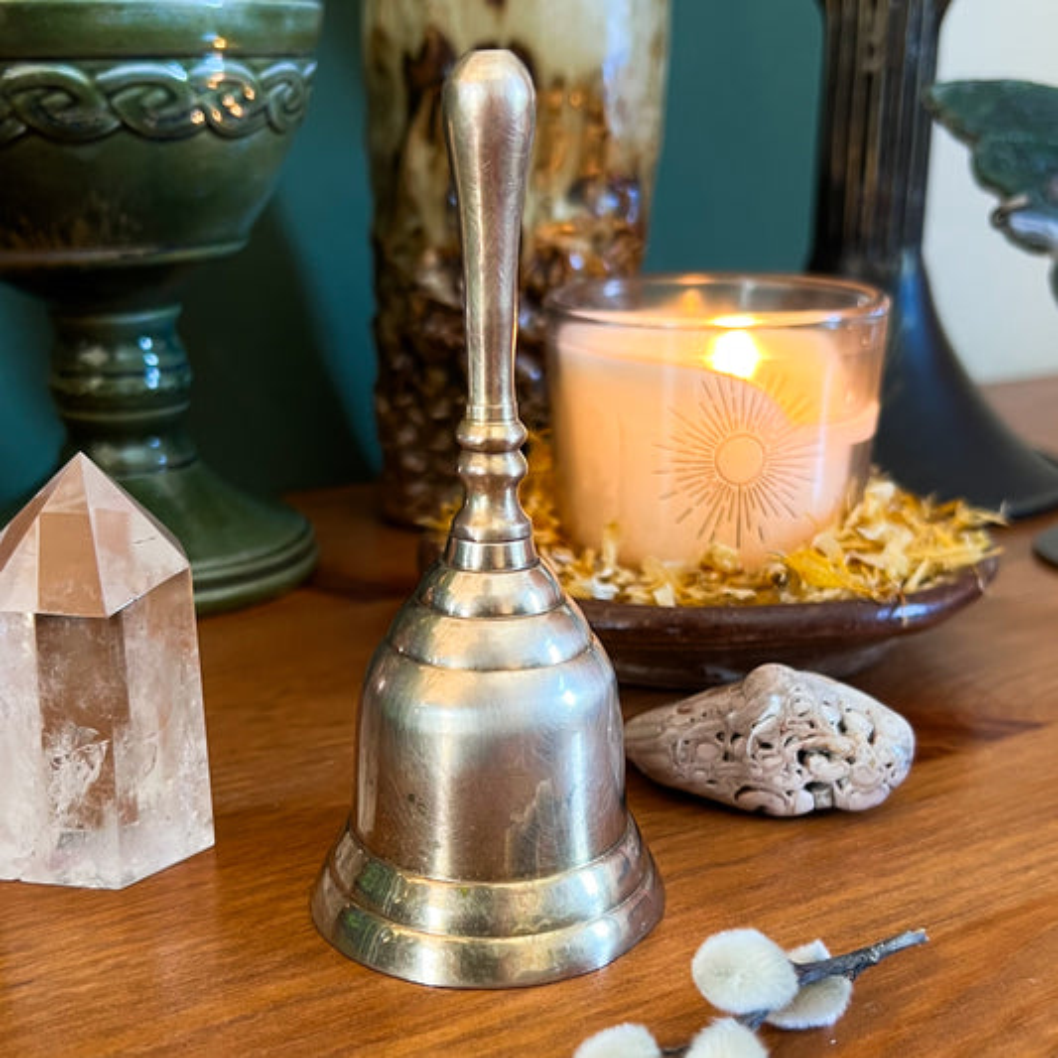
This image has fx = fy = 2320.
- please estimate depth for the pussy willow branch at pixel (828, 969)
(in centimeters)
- about 32.5 centimeters
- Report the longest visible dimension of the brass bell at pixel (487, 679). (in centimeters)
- about 13.4 centimeters
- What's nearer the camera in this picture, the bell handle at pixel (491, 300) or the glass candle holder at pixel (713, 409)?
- the bell handle
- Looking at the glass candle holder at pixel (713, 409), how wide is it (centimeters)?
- about 6.2 centimeters
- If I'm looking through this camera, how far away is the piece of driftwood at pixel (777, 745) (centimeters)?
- about 37.3 centimeters
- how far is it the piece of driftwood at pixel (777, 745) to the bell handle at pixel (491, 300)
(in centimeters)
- about 9.3 centimeters
